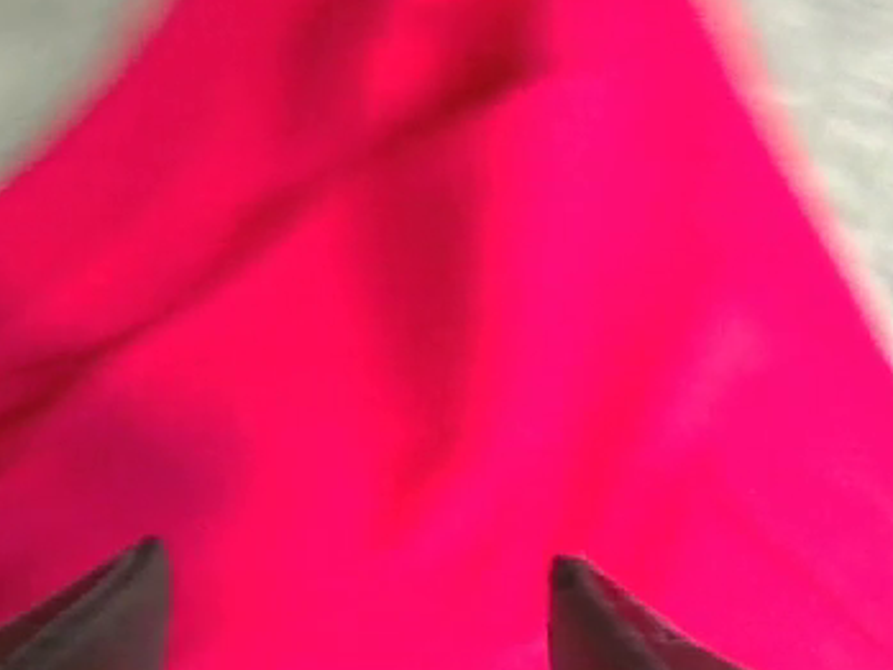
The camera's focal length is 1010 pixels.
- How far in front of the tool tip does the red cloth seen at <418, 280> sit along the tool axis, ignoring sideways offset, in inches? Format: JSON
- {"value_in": 4.0}
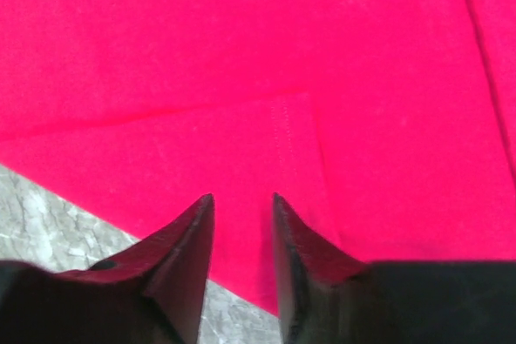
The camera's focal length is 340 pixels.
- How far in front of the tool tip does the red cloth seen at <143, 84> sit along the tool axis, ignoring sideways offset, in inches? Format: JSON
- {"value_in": 2.9}
